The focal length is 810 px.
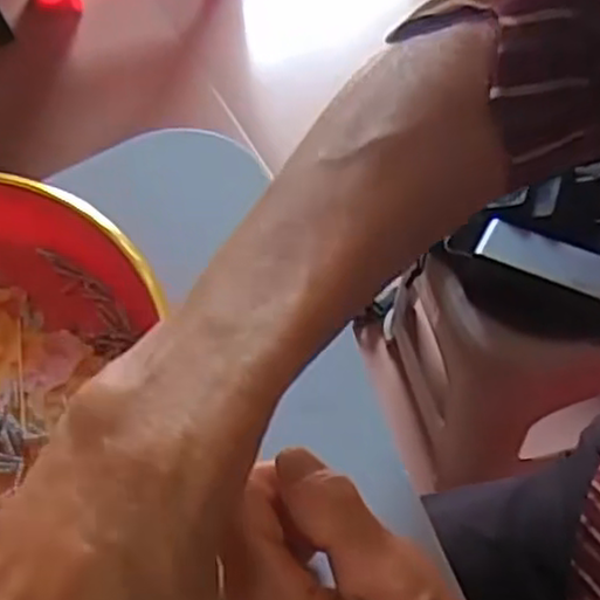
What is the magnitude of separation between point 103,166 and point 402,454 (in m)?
0.715

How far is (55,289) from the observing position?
358 millimetres

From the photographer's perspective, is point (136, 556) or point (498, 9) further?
point (498, 9)

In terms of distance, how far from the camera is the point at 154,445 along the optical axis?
0.200 metres

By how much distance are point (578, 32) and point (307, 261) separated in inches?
4.50

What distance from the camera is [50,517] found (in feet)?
0.653

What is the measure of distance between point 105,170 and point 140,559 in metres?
0.248

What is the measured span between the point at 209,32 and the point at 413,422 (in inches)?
40.95

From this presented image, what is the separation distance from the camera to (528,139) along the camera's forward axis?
10.70 inches

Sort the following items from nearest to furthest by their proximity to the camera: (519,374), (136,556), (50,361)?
(136,556)
(50,361)
(519,374)

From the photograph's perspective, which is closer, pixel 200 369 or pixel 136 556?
pixel 136 556

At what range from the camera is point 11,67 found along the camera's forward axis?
5.318 ft

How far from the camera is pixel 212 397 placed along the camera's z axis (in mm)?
208

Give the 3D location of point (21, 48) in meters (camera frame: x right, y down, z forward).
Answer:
(-0.524, -0.461, 1.608)

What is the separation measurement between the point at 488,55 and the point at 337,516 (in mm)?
148

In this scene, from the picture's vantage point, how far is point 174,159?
15.91 inches

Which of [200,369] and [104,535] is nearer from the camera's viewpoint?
[104,535]

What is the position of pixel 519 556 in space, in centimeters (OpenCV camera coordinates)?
(12.0, 14.0, 42.3)

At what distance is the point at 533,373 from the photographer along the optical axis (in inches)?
30.93

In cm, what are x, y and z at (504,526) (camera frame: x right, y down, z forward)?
(11.5, 12.8, 43.6)

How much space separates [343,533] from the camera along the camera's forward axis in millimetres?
228

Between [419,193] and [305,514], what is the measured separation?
0.335 ft

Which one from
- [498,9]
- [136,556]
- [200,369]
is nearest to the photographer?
[136,556]
